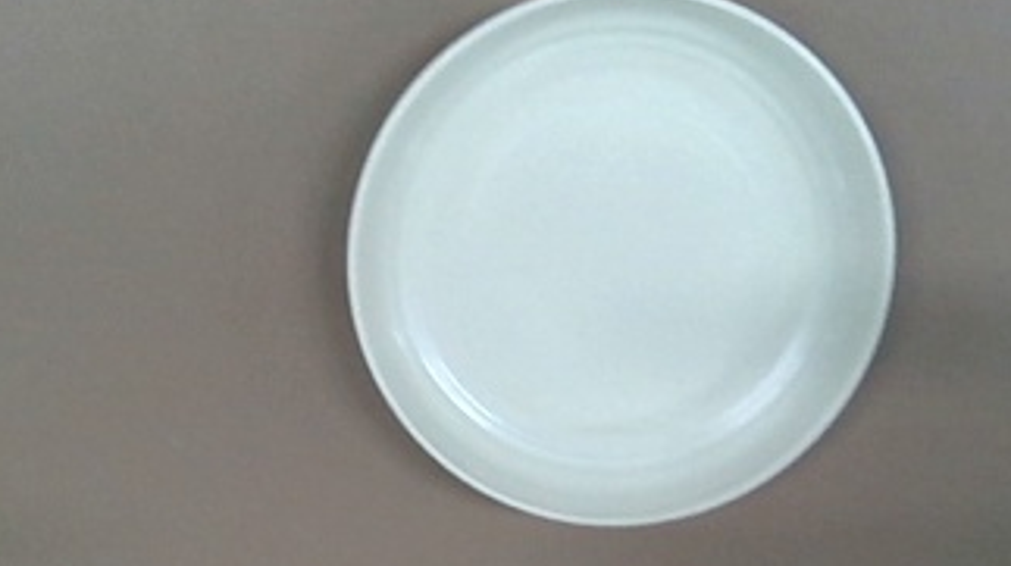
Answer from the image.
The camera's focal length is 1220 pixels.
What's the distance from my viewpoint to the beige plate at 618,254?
Approximately 459 mm.

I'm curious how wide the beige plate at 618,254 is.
Just about 198 mm.

